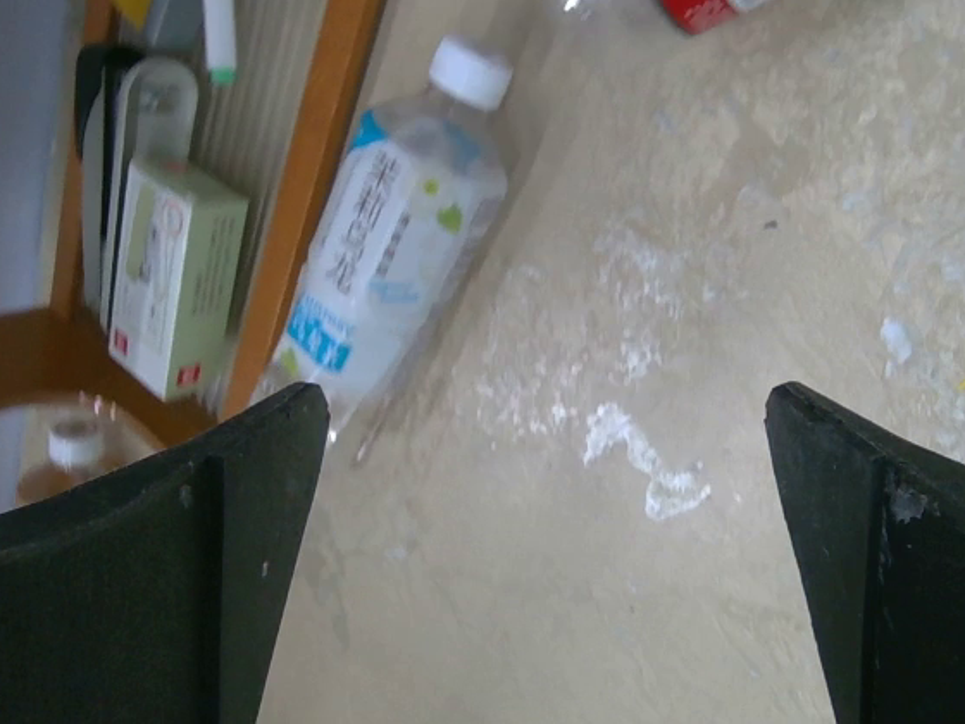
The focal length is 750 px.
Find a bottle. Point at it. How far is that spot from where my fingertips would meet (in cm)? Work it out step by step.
Where the fingertips would meet: pixel (545, 400), depth ≈ 15.0 cm
Bottle: pixel (419, 188), depth ≈ 28.0 cm
Ahead = object depth - fingertip depth = 28.0 - 15.0 = 13.0 cm
Right of the fingertips ≈ -4.9 cm
Down from the fingertips ≈ -6.5 cm
Straight-line distance = √(ahead² + right² + down²) = √(13.0² + (-4.9)² + (-6.5)²) = 15.3 cm
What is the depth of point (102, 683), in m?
0.08
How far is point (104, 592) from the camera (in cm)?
7.7
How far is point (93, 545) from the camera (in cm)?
7.5
